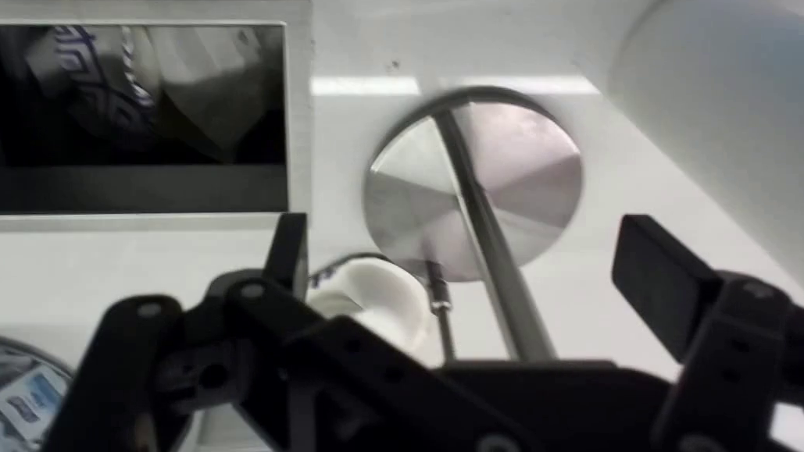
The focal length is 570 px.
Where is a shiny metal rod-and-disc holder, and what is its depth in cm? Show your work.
Position in the image: (471, 197)
Edge pixels: (364, 206), (556, 238)
Size in the image = sqrt((556 - 364)**2 + (238 - 206)**2) = 195 px
Actual size ~ 16.1 cm
Depth = focal length * actual size / size in the image = 570 * 16.1 / 195 = 47.1 cm
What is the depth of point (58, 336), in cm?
51.6
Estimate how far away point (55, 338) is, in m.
0.517
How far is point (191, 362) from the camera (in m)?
0.111
